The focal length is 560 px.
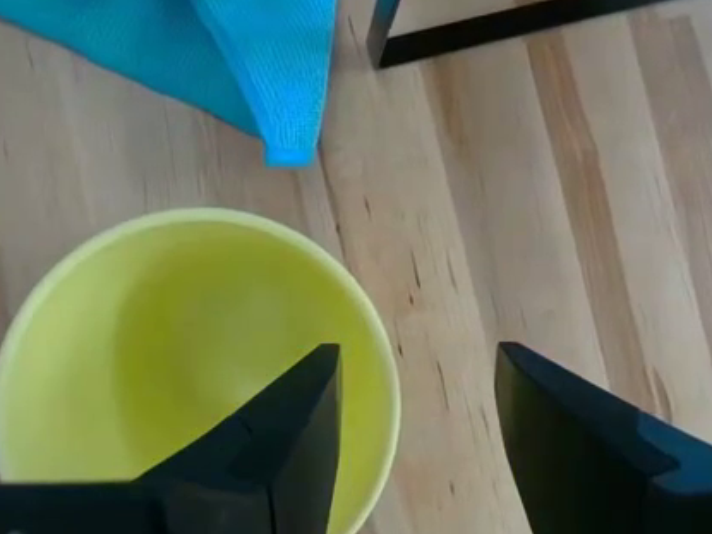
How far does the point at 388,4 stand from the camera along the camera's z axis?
166mm

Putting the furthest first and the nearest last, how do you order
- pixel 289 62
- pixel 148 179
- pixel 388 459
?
pixel 148 179 > pixel 289 62 > pixel 388 459

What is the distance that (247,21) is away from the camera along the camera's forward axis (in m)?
0.196

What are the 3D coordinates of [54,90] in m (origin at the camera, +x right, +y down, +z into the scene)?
(-0.114, -0.067, 0.213)

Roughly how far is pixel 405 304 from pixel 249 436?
5.96 inches

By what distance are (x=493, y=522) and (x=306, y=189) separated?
148mm

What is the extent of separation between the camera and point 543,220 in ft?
0.725

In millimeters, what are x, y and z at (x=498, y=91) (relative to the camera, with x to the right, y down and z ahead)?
(57, -70, 222)

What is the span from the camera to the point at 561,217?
0.726 feet

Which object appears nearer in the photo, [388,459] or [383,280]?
[388,459]

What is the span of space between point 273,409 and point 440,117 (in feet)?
0.555

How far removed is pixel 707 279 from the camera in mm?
224

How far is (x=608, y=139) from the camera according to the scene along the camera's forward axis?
0.223 meters

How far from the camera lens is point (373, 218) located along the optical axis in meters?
0.217

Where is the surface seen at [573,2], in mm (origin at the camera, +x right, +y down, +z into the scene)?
(89, -108, 224)

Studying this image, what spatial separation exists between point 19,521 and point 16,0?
0.763 feet

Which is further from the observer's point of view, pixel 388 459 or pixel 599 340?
pixel 599 340

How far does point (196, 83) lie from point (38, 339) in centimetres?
12.3

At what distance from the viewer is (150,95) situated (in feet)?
0.704

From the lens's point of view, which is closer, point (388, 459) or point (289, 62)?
point (388, 459)

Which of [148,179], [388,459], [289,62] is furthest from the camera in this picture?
[148,179]

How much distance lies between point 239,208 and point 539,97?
12.7 centimetres

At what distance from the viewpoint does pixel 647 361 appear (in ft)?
0.725
